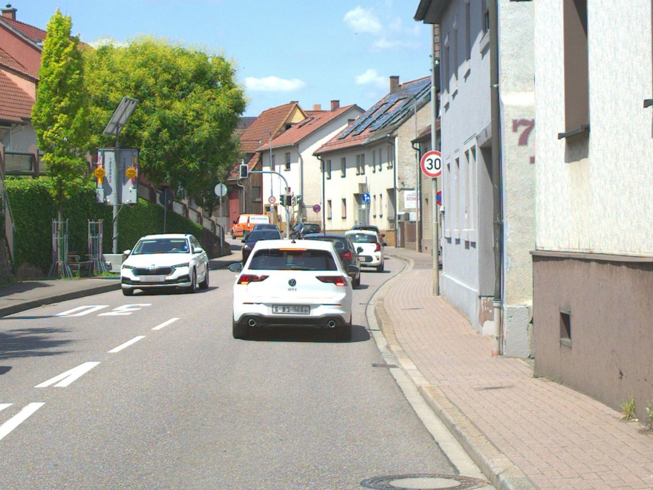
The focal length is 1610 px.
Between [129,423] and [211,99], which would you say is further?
[211,99]

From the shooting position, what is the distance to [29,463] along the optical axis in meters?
10.7

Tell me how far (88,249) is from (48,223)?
501cm

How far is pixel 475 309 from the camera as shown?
27.7 meters

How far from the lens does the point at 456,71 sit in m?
33.6

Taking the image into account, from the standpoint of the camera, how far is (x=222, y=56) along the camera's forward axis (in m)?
63.4

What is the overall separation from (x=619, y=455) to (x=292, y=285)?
39.9 feet

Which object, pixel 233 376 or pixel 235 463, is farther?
pixel 233 376

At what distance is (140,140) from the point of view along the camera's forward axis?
61.0 meters

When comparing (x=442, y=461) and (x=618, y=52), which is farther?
(x=618, y=52)

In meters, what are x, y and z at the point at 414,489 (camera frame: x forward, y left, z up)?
(9.91, -0.54, -1.50)

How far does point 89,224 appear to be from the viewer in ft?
164

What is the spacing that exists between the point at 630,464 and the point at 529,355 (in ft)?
32.1

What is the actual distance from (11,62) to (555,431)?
6142 cm

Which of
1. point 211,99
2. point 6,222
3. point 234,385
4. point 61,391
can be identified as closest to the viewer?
point 61,391

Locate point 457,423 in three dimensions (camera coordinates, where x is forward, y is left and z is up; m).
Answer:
(13.24, -1.07, -1.46)

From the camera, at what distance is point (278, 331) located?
22.7 metres

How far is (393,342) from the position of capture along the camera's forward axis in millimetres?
23265

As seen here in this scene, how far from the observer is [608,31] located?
1332cm

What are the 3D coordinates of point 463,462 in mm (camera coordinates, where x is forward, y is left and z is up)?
(11211, -951, -1504)

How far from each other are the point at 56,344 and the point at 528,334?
675 cm

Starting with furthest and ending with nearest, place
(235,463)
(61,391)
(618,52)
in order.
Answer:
(61,391) > (618,52) > (235,463)

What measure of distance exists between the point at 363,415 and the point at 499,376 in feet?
13.8
